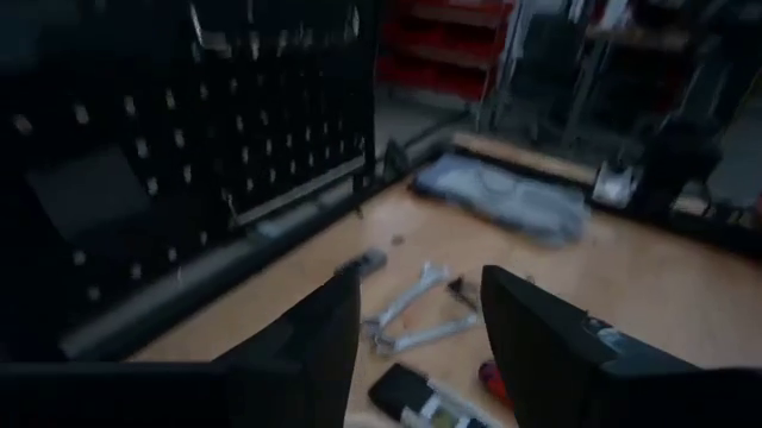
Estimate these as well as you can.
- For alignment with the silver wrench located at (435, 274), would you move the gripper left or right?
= right
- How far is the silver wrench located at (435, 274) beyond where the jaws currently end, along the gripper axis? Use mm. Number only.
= 296
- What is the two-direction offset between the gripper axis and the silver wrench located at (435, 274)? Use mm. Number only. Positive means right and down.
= 47, 156
